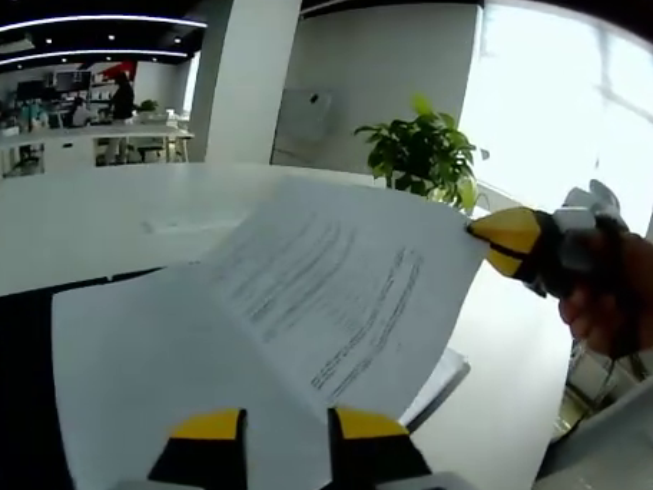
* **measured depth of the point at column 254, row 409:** 193 millimeters.
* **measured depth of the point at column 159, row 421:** 159 millimeters.
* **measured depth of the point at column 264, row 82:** 2666 millimeters.
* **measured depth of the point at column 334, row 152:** 3186 millimeters.
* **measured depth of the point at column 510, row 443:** 207 millimeters.
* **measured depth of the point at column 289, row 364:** 238 millimeters.
